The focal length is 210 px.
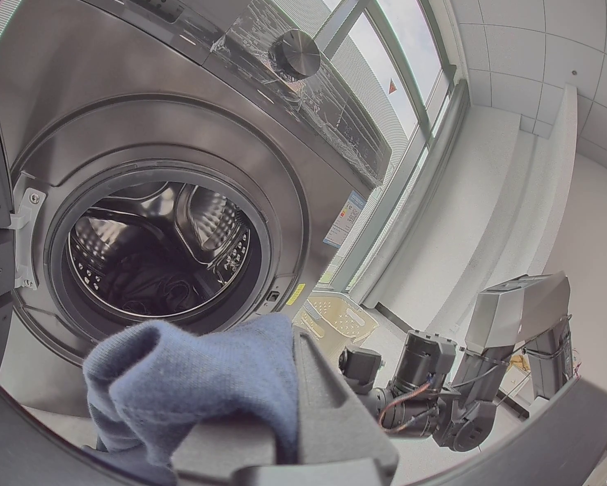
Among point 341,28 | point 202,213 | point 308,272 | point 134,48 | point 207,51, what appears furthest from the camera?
point 341,28

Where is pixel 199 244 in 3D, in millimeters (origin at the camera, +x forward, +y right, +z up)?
(560, -291, -8)

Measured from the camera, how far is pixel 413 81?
140.0 cm

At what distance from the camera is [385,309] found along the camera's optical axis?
7.391ft

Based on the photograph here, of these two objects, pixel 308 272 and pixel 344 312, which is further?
pixel 344 312

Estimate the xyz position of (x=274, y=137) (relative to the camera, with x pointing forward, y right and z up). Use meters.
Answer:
(0.238, -0.034, 0.129)

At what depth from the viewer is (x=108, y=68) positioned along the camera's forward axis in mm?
100

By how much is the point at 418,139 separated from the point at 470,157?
703 millimetres

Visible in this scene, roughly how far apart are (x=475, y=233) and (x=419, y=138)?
3.664ft

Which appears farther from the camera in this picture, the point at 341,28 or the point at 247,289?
the point at 341,28

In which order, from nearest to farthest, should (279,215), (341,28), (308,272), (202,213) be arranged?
(279,215), (308,272), (202,213), (341,28)

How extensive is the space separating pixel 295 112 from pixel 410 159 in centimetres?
211.4

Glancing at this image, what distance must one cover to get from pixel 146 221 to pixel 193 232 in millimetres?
129

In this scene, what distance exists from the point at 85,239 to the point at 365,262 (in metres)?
2.15

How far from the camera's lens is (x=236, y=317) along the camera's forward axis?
36.6 cm

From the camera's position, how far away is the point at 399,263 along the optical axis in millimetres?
2235

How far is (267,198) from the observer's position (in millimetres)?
288

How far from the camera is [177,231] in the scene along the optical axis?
1.621ft

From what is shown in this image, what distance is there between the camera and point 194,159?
0.20 metres

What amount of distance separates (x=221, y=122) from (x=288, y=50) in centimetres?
11.0

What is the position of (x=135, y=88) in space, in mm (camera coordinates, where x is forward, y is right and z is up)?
(126, -152, 137)

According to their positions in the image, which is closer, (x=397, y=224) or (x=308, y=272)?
(x=308, y=272)

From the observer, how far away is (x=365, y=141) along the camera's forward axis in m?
0.33
